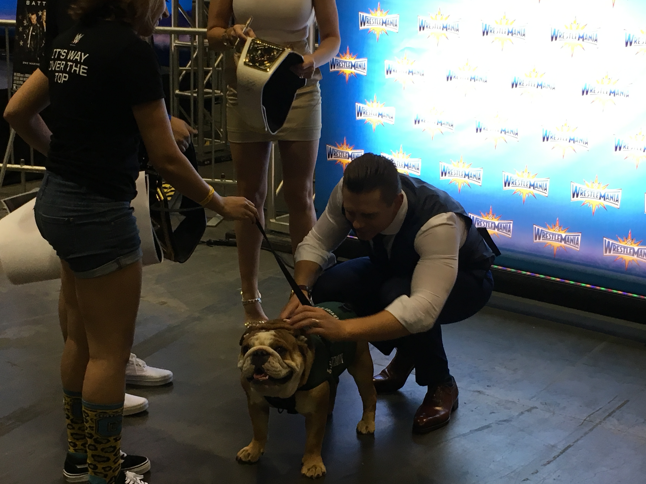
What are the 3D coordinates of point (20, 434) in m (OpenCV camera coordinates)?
(-1.00, 0.63, 2.53)

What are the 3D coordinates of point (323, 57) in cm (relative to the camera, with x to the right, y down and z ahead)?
(0, -74, 306)

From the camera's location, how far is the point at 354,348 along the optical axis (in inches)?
95.2

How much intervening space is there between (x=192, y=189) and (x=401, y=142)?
7.65 ft

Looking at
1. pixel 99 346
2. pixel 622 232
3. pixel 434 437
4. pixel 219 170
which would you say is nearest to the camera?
pixel 99 346

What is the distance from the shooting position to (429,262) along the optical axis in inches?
92.1

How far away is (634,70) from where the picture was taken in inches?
133

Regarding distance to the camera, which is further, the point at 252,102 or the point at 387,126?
the point at 387,126

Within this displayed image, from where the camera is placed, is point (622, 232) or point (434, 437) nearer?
point (434, 437)

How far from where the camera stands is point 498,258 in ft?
13.1

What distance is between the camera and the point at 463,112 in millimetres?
3907

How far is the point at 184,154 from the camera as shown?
2258mm

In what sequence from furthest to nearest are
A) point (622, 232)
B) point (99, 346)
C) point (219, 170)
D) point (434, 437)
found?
point (219, 170) → point (622, 232) → point (434, 437) → point (99, 346)

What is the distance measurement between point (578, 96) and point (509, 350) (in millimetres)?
1249

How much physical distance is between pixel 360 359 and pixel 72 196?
106 cm

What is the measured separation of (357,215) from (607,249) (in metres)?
1.84

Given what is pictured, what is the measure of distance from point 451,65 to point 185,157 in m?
2.30

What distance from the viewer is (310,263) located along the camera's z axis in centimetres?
264

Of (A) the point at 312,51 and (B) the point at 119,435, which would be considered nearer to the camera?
(B) the point at 119,435

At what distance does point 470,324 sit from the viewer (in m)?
3.59

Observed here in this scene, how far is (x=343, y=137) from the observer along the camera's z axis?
4.36 m

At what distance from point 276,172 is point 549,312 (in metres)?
2.15

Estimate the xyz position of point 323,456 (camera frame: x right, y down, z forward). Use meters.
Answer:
(0.00, 0.68, 2.41)
